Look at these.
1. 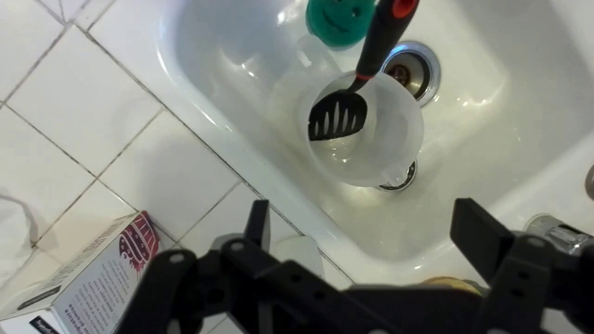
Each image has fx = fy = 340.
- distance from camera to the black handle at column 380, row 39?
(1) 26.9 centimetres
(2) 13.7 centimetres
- 1
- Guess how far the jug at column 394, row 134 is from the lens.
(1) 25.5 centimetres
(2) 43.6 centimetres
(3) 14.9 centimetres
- 2
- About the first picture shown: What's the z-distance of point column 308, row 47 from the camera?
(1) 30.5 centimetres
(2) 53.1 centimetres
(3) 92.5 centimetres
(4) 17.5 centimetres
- 2
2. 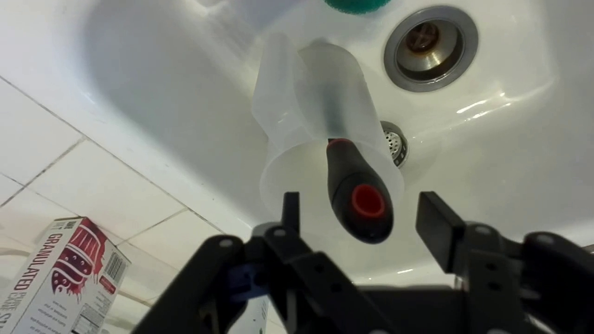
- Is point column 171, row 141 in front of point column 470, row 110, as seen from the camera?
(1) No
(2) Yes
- 2
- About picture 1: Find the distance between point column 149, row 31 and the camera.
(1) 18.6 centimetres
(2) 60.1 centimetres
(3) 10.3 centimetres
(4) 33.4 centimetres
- 4
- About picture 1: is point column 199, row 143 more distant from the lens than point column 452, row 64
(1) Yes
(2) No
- 2
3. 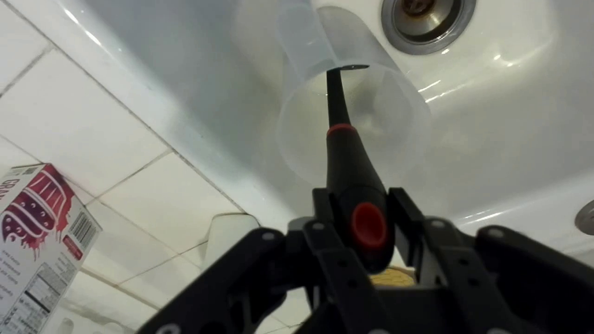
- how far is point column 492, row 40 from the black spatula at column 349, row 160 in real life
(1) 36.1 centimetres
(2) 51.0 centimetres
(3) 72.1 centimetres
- 1
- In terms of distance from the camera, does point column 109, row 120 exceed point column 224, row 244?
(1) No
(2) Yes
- 1
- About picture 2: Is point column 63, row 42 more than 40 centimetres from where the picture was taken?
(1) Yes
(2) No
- 2
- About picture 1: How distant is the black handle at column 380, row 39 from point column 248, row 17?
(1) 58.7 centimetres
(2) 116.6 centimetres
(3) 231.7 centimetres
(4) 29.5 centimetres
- 4
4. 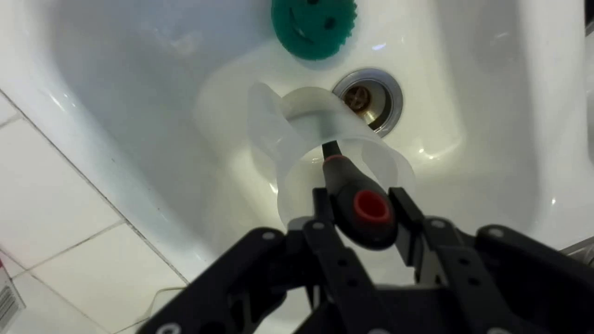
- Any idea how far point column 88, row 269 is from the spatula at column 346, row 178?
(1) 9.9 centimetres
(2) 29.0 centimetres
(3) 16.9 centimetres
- 2
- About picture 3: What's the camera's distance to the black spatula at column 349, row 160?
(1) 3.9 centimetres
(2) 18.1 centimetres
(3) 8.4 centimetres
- 2
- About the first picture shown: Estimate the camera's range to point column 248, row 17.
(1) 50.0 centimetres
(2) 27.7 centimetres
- 1
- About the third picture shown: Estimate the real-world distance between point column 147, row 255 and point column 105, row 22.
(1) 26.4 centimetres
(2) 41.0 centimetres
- 1
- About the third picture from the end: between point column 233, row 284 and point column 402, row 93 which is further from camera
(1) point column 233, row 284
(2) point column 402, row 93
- 2
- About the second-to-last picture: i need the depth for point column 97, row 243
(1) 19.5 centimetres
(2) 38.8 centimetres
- 2
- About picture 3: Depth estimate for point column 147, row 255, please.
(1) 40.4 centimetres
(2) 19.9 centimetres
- 1
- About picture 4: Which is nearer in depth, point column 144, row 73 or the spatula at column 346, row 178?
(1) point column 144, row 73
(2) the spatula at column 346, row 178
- 2
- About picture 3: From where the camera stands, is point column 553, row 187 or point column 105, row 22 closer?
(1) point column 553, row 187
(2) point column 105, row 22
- 2
